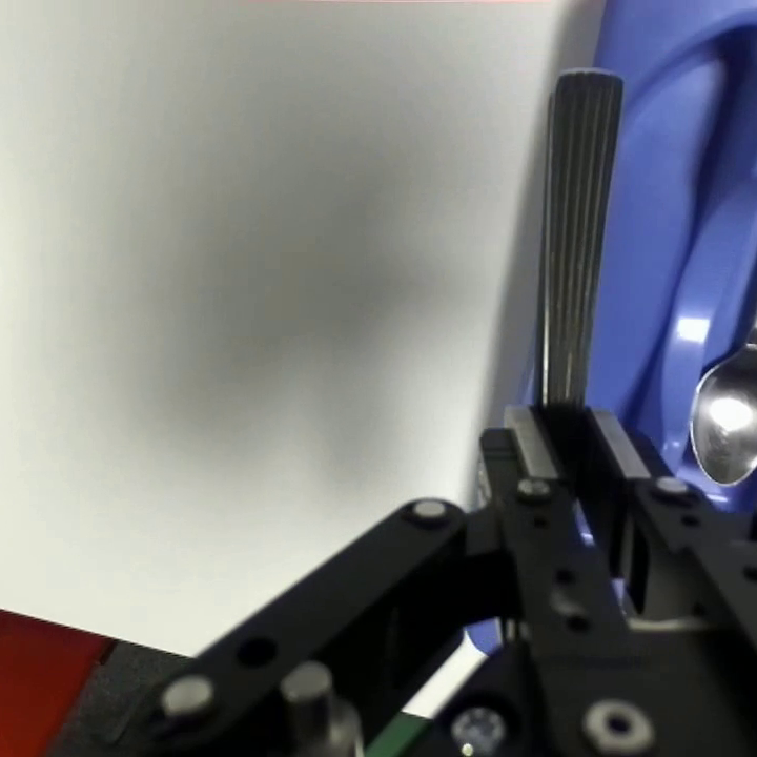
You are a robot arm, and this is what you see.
The longest side of the fork is approximately 71 millimeters.
The fork is roughly 13 millimeters across.
The camera is separated from the fork by 153 millimeters.
The blue cutlery tray at (641,326) and the fork at (580,231) are 219 millimeters apart.
